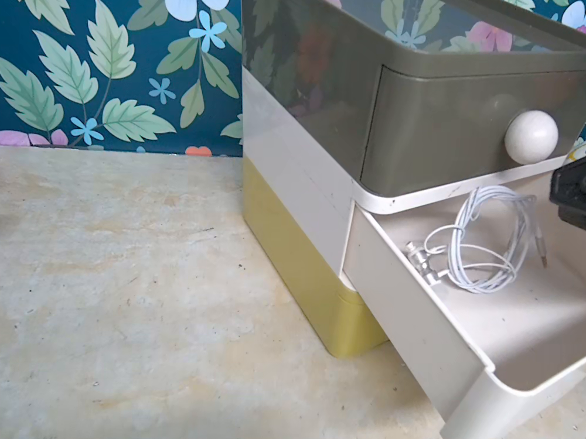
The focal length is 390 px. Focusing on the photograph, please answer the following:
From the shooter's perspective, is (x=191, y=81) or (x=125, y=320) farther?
(x=191, y=81)

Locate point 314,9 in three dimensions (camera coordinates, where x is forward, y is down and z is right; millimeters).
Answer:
(233, -108, 14)

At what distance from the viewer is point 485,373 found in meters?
0.150

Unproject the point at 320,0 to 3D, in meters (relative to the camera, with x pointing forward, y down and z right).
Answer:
(0.225, -0.109, 0.017)

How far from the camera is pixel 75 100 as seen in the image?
515 millimetres

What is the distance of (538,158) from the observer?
0.709 feet

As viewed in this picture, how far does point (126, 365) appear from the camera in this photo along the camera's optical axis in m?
0.294

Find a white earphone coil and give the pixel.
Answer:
[482, 240]

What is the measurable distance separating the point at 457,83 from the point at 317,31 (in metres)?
0.087

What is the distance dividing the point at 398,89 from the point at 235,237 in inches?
10.29

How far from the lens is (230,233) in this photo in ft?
1.364

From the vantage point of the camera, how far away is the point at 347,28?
0.681ft

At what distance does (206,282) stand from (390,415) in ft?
0.624

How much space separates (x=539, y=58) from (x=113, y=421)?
1.066 feet

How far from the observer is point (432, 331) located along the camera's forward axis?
18.1 centimetres

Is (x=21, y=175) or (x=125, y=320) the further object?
(x=21, y=175)

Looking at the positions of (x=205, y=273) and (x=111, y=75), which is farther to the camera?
(x=111, y=75)

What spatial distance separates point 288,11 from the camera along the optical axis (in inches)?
10.26
